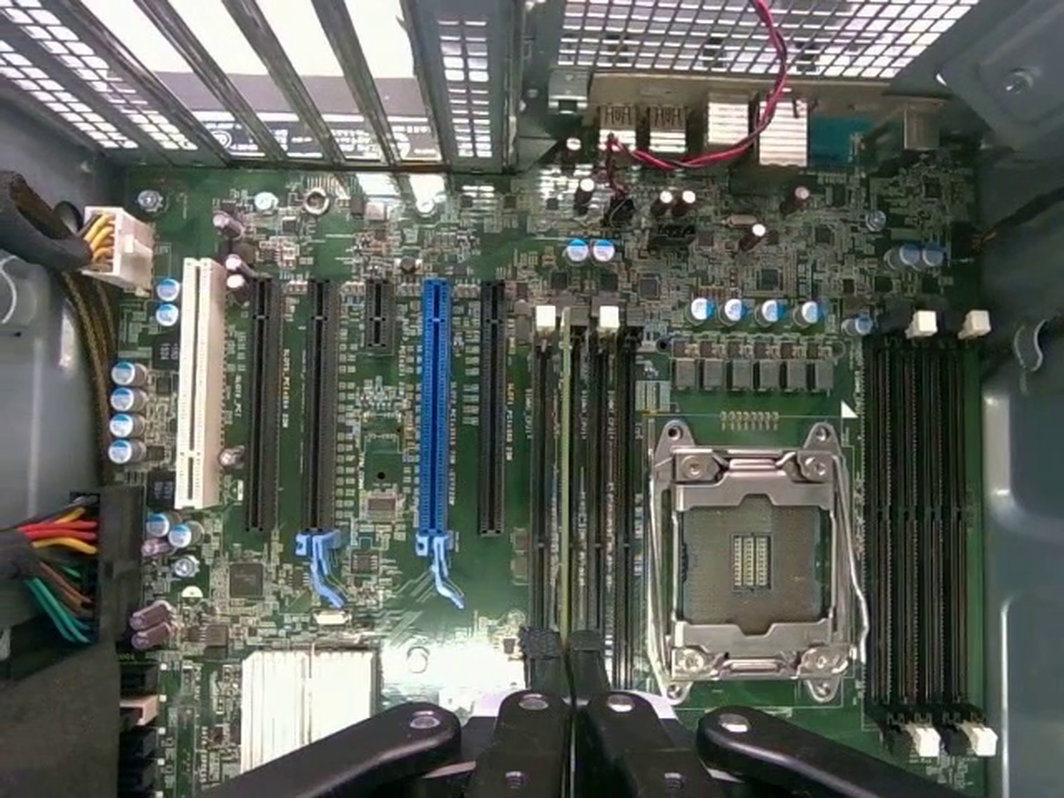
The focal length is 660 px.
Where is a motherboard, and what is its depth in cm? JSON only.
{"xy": [456, 414], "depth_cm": 24.2}
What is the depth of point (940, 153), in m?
0.253
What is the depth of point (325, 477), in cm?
23.6
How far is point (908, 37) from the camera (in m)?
0.192
